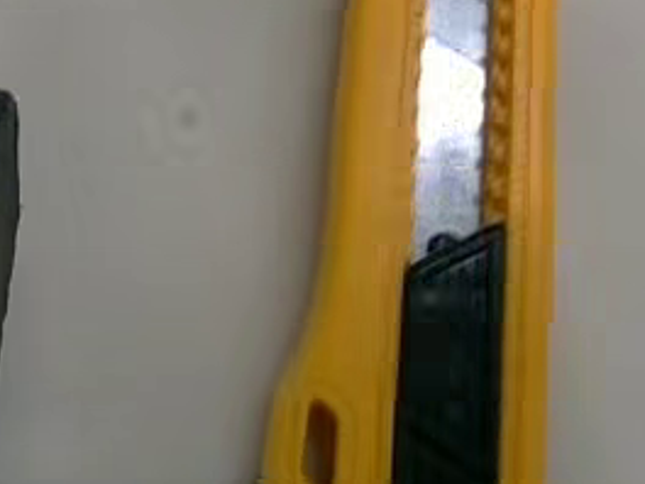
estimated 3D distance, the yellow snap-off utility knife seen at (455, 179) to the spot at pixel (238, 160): 2.8 cm
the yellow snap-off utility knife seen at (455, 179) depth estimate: 12.5 cm
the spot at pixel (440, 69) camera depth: 12.9 cm
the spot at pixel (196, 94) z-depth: 12.6 cm
